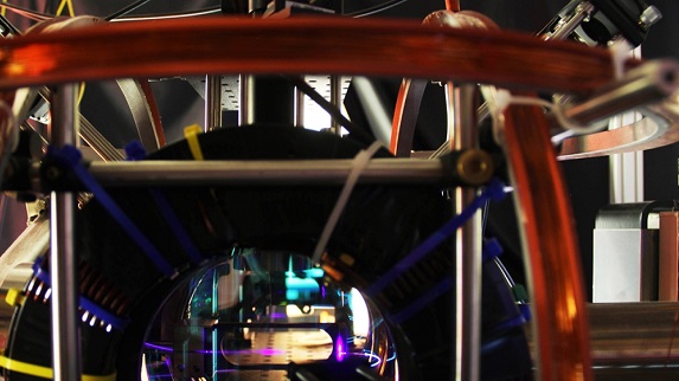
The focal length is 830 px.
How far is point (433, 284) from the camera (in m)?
0.503
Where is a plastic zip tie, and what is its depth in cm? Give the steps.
Pixel: (437, 237)
Edge pixels: (367, 294), (503, 183)
Size in pixels = √((503 − 367)² + (294 − 183)²) = 176 px
Actual size ≈ 10.0 cm
Distance = focal length × actual size / size in pixels = 830 × 10.0 / 176 = 47.2 cm
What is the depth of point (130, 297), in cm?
50.8
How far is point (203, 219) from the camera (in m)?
0.502
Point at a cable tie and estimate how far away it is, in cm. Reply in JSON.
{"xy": [40, 370], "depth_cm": 50.0}
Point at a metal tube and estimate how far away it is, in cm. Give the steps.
Pixel: (260, 173)
Edge pixels: (32, 173), (444, 173)
Size in pixels = 444 − 32 = 412 px
Actual size ≈ 22.4 cm
Distance = focal length × actual size / size in pixels = 830 × 22.4 / 412 = 45.1 cm
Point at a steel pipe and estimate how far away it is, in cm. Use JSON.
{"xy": [467, 259], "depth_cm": 46.1}
